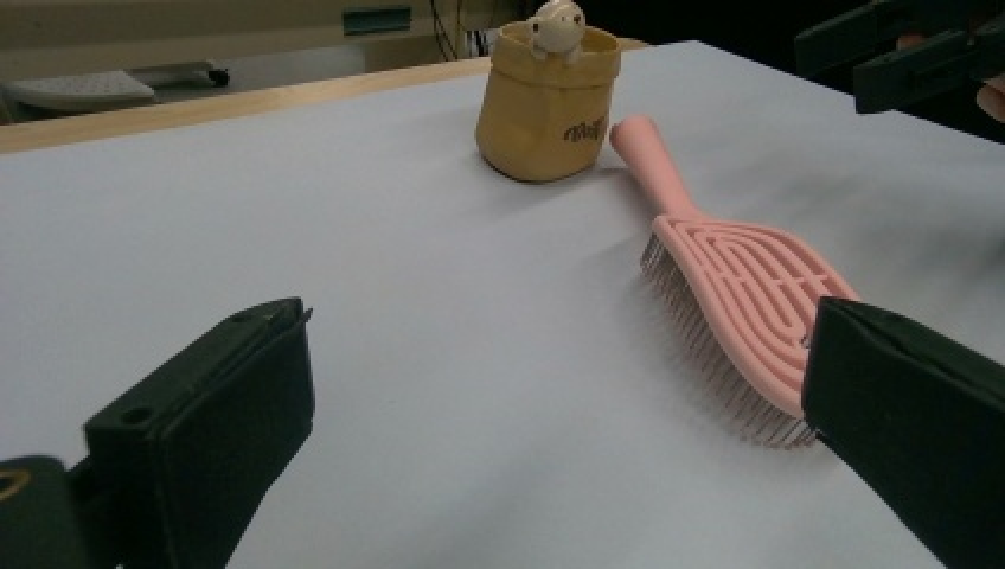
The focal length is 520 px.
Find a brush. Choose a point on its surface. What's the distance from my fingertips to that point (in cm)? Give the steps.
Where the fingertips would meet: at (547, 319), depth ~ 11.4 cm
Brush: at (740, 278), depth ~ 20.8 cm
Forward = object depth - fingertip depth = 20.8 - 11.4 = 9.4 cm
Right of the fingertips ~ 8.7 cm
Down from the fingertips ~ -1.0 cm
Distance = sqrt(forward**2 + right**2 + down**2) = sqrt(9.4**2 + 8.7**2 + (-1.0)**2) = 12.8 cm
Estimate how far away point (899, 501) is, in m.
0.07
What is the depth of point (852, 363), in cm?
8.0
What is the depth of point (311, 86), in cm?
46.1
